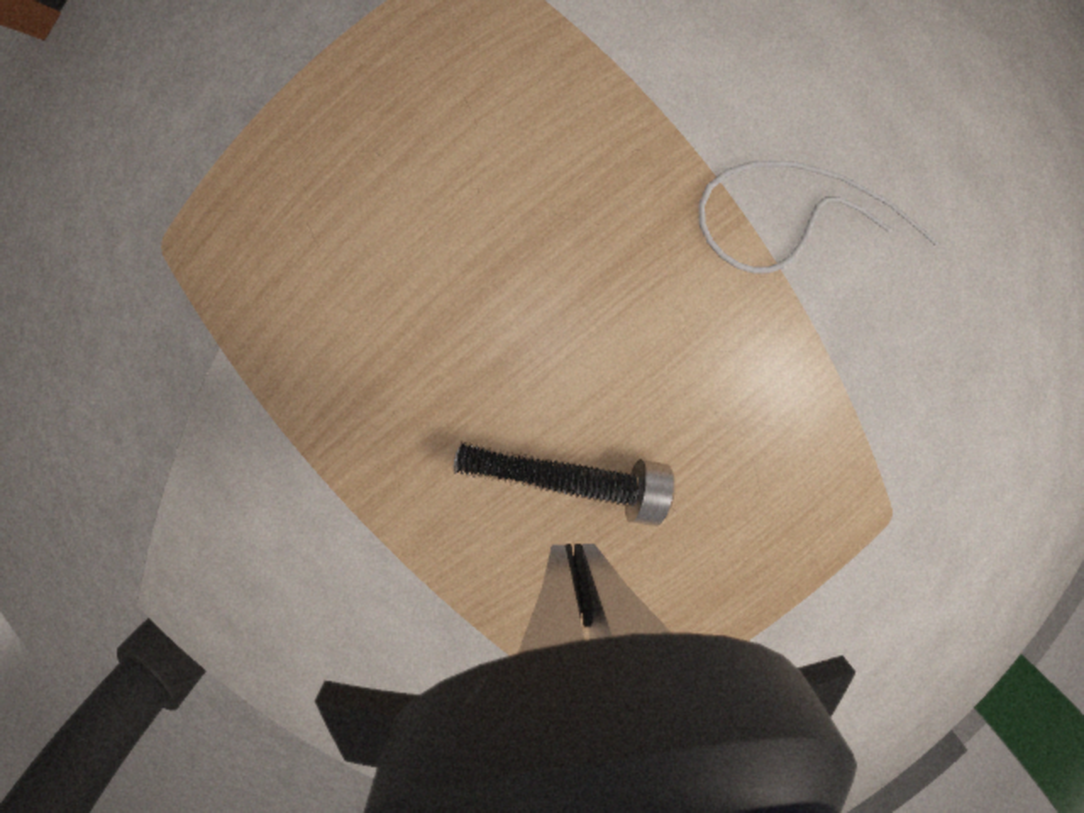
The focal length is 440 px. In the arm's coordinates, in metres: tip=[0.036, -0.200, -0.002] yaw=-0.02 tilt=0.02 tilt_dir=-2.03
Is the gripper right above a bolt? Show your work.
Bolt: pixel (583, 481)
Spot straight below the gripper: (559, 446)
Error right in the picture ≈ 0.010 m
Error up in the picture ≈ -0.010 m
Picture right, in the arm's axes = (cos(yaw), sin(yaw)) = (cos(-0.02), sin(-0.02)) = (1.000, -0.020)
Picture up, in the arm's axes = (-sin(yaw), cos(yaw)) = (0.020, 1.000)
Move = error right × picture right + error up × picture up = 0.010 × (1.000, -0.020) + (-0.010) × (0.020, 1.000) = (0.010, -0.010) m
New position = tip + move = (0.036, -0.200) + (0.010, -0.010) = (0.046, -0.210) m
Length of the move = √(0.010² + (-0.010)²) = 0.014 m
Lined up (within 0.02 m)? 0.014 < 0.02, so yes
